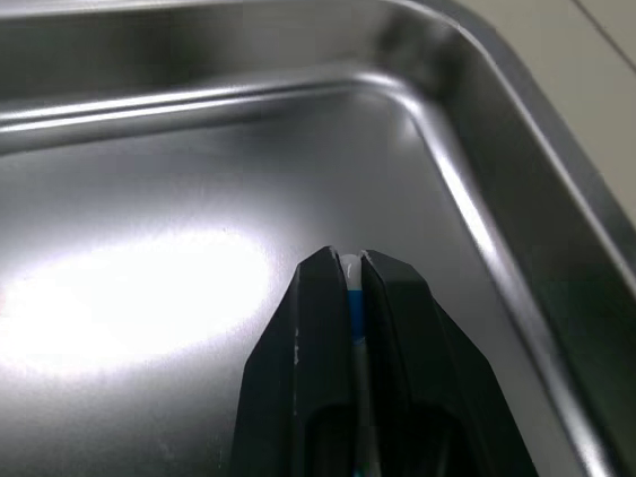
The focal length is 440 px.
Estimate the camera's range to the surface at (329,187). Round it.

13 cm

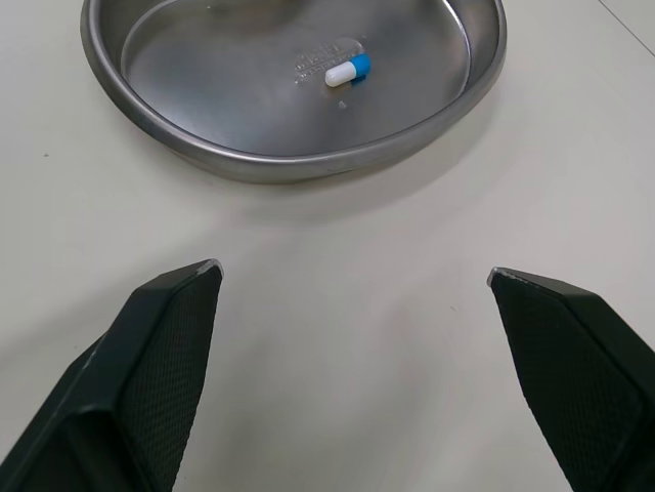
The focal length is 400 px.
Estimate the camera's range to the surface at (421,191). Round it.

16 cm

